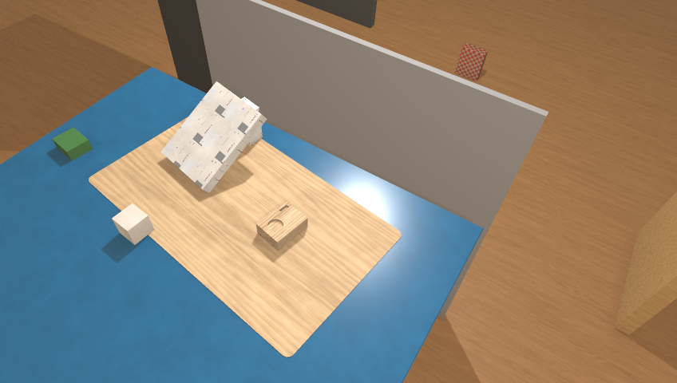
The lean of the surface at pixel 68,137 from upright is 90°.
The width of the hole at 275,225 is 3.5 cm.
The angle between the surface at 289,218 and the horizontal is 0°.
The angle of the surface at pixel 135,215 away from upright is 90°.
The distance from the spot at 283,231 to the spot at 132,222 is 32.6 cm.
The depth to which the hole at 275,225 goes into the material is 0.6 cm.
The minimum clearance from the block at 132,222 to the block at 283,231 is 23.5 cm.
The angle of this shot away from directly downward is 40°.
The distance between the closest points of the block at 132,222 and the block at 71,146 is 27.7 cm.
